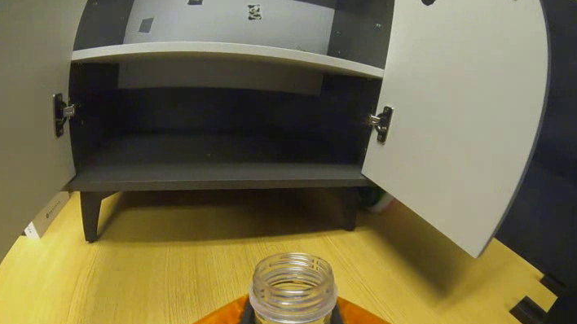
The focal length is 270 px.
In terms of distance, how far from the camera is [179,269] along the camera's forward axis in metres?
0.31

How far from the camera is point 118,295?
0.23m

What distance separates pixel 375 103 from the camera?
1.254ft

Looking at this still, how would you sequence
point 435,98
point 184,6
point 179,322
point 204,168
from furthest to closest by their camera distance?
point 184,6 > point 204,168 > point 435,98 > point 179,322

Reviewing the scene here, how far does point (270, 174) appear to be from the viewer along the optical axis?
35.3cm

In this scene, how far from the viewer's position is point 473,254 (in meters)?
0.20

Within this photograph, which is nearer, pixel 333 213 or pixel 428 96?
pixel 428 96

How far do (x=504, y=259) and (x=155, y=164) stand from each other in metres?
0.70

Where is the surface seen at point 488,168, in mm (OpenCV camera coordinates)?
(198, 0, 204)

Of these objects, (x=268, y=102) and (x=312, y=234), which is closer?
(x=312, y=234)

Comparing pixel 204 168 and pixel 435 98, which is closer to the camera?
pixel 435 98

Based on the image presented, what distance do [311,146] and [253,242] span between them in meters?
0.24

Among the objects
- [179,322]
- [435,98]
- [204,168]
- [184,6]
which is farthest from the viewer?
[184,6]

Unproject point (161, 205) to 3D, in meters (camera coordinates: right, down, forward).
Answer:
(-0.241, 0.088, 0.446)

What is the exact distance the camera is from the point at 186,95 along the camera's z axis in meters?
0.53

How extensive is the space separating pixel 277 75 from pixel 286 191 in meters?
0.30

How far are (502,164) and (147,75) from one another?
2.067 feet

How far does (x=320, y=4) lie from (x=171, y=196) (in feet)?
2.02

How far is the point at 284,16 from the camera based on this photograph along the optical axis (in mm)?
537

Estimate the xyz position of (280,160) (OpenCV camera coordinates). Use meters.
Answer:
(-0.012, -0.002, 0.412)

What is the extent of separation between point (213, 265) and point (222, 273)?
21 millimetres

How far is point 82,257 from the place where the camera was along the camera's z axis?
0.28 metres

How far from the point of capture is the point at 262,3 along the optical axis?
511 millimetres
